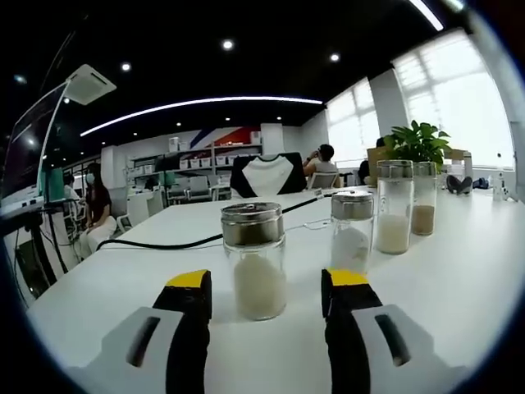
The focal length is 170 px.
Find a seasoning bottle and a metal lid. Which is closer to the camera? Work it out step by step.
Seasoning bottle: pixel (353, 207), depth ≈ 13.9 cm
Metal lid: pixel (250, 225), depth ≈ 10.3 cm
Depths: 10.3 < 13.9
Closer to the camera: metal lid
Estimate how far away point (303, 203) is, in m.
0.34
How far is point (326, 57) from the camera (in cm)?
223.0
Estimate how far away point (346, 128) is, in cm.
323.6
